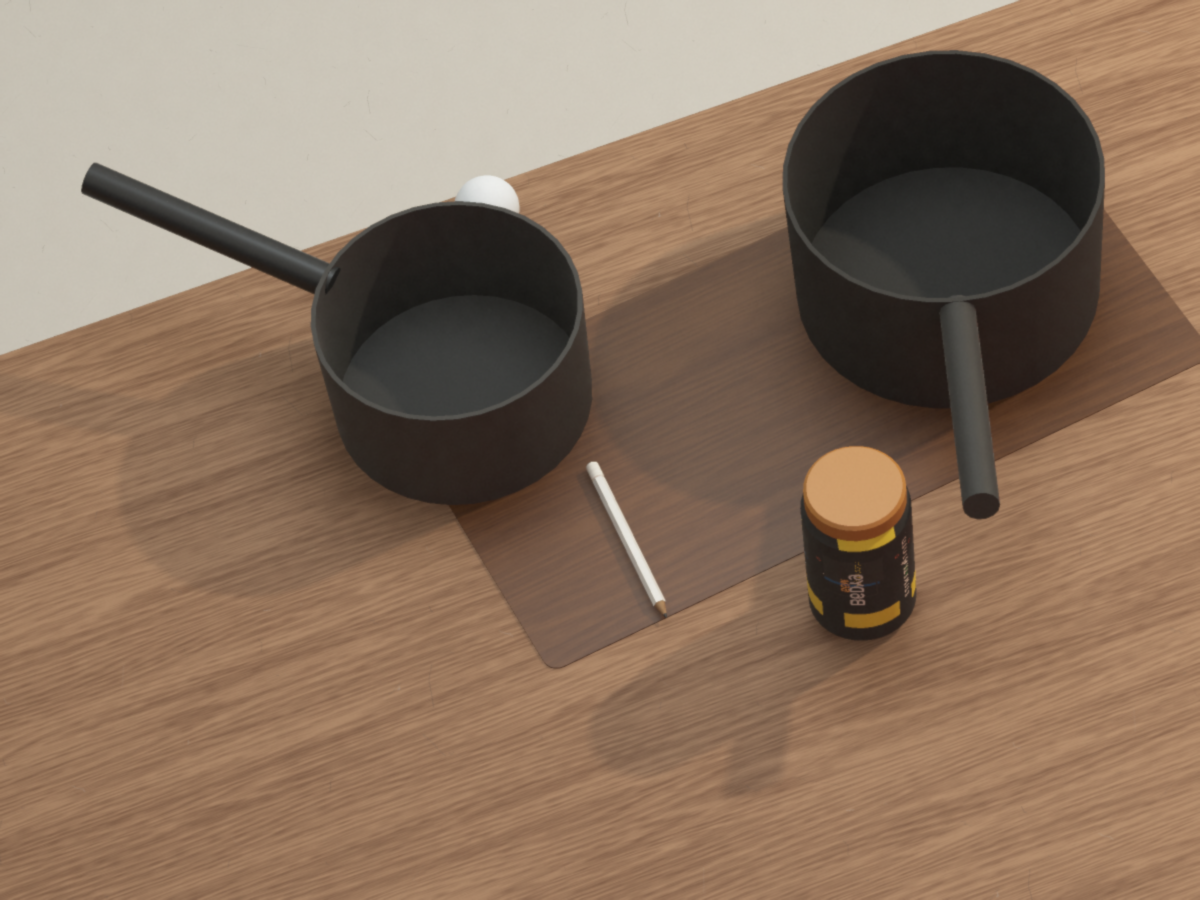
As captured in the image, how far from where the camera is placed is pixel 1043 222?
2873 millimetres

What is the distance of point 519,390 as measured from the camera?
9.292 ft

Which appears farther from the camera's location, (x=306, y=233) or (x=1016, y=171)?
(x=306, y=233)

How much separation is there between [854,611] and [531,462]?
238mm

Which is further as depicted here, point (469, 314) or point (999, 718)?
point (469, 314)

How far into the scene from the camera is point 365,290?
9.304 ft

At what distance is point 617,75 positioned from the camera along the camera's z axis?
12.905 feet

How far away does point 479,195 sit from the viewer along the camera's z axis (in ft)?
9.446

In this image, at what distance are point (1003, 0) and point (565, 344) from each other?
120.4 cm

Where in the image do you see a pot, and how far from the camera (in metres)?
(425,337), 2.863 metres

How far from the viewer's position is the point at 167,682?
273.4 cm

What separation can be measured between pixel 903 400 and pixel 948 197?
16.4 centimetres

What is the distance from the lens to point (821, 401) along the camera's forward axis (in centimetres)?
281.1

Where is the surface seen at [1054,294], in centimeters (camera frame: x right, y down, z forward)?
(27.9, -9.6, 273.8)

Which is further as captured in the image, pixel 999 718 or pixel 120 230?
pixel 120 230

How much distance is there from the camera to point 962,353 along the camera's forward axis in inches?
105.14

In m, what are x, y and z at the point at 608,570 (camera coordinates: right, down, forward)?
(0.005, 0.074, 2.752)

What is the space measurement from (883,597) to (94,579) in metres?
0.500
